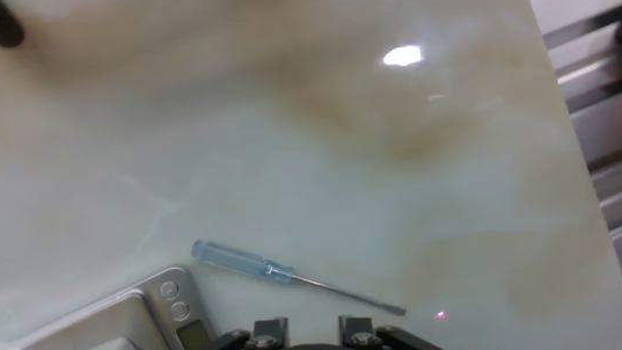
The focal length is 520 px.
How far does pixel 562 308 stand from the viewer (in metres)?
0.318

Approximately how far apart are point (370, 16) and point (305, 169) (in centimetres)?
9.3

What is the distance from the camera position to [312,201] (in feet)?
0.967

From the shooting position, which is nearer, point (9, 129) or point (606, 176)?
point (9, 129)

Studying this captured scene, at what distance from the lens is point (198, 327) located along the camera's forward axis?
0.282m

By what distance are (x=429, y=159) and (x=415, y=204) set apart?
1.08 inches

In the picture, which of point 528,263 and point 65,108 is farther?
point 528,263

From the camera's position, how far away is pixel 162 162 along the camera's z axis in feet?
0.930

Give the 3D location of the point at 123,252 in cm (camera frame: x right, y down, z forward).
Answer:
(-10.1, 4.1, 28.3)

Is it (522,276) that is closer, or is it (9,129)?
(9,129)

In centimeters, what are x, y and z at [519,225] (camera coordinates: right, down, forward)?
(12.5, 3.0, 31.2)

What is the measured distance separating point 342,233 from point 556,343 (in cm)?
15.2

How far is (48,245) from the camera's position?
27.8 cm

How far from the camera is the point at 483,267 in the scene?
31.0cm

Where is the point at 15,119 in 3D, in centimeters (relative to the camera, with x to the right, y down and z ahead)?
(-15.1, -2.8, 27.3)

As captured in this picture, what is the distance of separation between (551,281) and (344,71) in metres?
0.179

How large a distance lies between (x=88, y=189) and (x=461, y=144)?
8.19 inches

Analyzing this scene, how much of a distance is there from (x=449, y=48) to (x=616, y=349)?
0.216 meters

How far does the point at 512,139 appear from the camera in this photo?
308 millimetres

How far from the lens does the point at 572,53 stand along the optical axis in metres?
0.312

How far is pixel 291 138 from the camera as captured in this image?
0.292m
